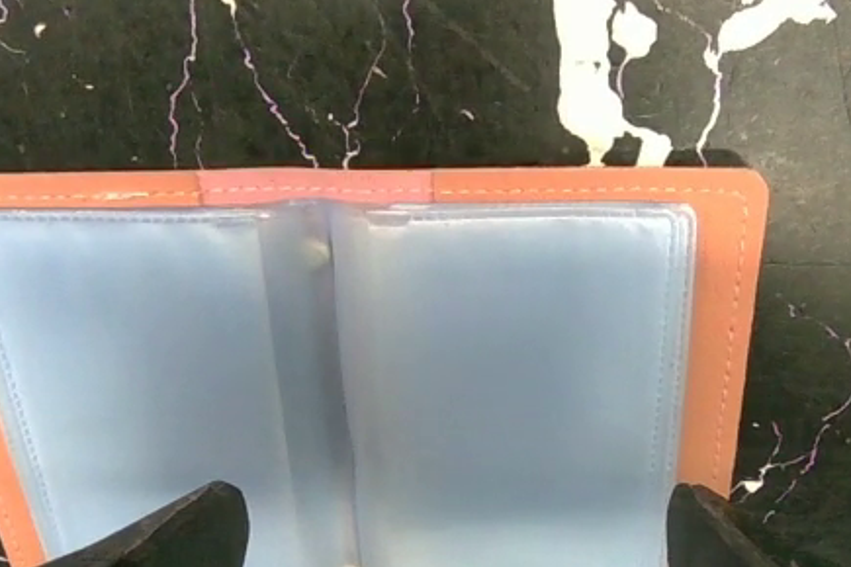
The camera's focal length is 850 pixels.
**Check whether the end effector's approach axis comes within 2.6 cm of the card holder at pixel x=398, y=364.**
Yep.

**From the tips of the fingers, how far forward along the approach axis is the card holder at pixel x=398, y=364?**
~0.027 m.

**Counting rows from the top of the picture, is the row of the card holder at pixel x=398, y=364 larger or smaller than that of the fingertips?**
Smaller.

